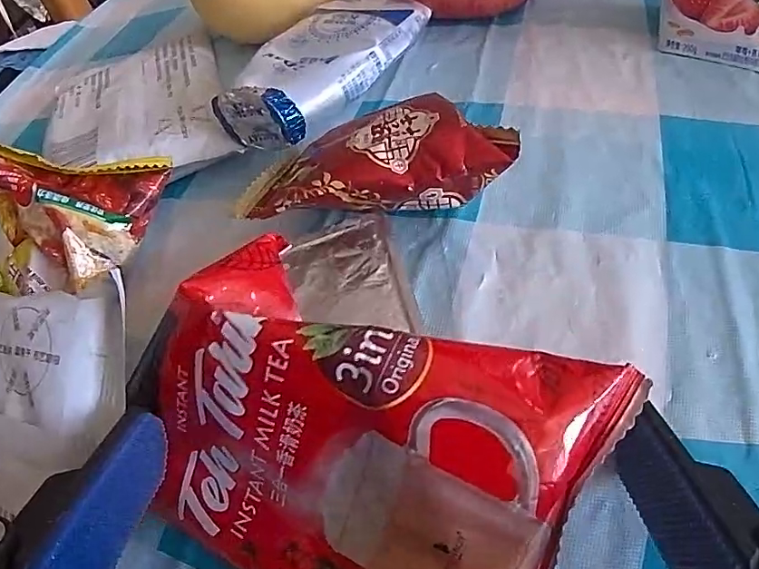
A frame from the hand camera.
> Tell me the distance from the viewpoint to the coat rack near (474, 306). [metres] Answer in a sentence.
I can't see the coat rack here.
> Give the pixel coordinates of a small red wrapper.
(391, 163)
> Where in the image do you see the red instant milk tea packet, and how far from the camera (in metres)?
(355, 381), 0.093 meters
